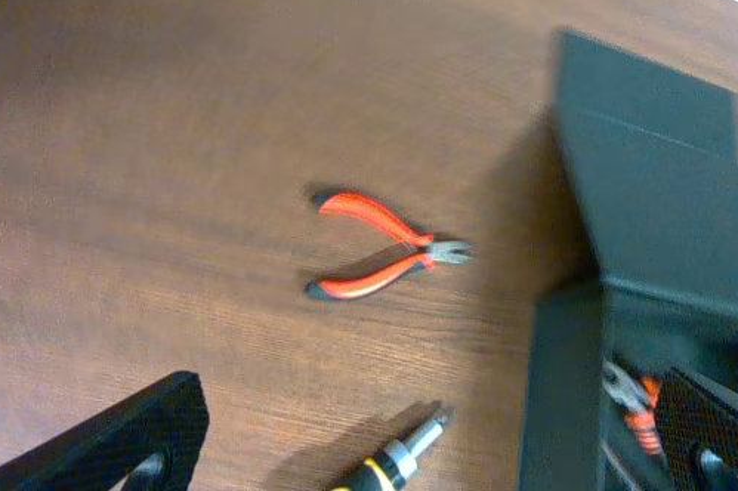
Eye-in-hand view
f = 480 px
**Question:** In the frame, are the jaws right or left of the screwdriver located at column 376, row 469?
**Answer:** right

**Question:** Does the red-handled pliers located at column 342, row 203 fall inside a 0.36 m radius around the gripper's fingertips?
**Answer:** yes

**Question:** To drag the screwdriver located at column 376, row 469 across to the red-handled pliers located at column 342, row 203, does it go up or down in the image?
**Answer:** up

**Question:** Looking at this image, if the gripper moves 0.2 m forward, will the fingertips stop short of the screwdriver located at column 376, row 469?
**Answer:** no

